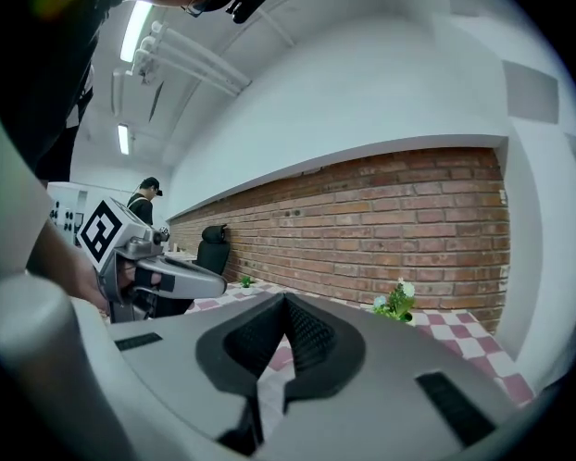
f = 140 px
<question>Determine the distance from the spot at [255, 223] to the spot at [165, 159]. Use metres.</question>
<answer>4.34 metres</answer>
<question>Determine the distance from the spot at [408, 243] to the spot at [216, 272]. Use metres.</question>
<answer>1.23 metres</answer>
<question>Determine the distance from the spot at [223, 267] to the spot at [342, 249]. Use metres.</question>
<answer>0.87 metres</answer>
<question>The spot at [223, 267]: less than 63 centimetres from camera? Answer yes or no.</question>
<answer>no</answer>
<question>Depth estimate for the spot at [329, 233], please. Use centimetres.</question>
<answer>69 centimetres</answer>
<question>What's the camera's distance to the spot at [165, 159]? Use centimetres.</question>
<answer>300 centimetres</answer>
